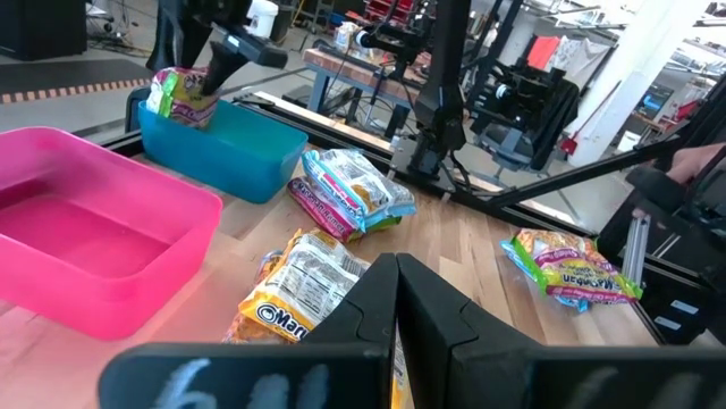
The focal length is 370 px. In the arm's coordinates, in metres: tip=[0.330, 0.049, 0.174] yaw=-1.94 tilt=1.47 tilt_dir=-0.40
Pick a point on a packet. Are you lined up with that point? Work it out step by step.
Packet: pixel (371, 198)
Spot straight below the gripper: below the image
Gap right in the image ≈ 0.032 m
Gap up in the image ≈ 0.307 m
Image right, in the arm's axes = (cos(yaw), sin(yaw)) = (cos(-1.94), sin(-1.94)) = (-0.361, -0.933)
Image up, in the arm's axes = (-sin(yaw), cos(yaw)) = (0.933, -0.361)
Move = gap right × image right + gap up × image up = 0.032 × (-0.361, -0.933) + 0.307 × (0.933, -0.361) = (0.275, -0.141) m
New position = tip + move = (0.330, 0.049) + (0.275, -0.141) = (0.605, -0.092) m
Distance to move = √(0.275² + (-0.141)²) = 0.309 m
Lined up (within 0.02 m)? 0.309 ≥ 0.02, so no
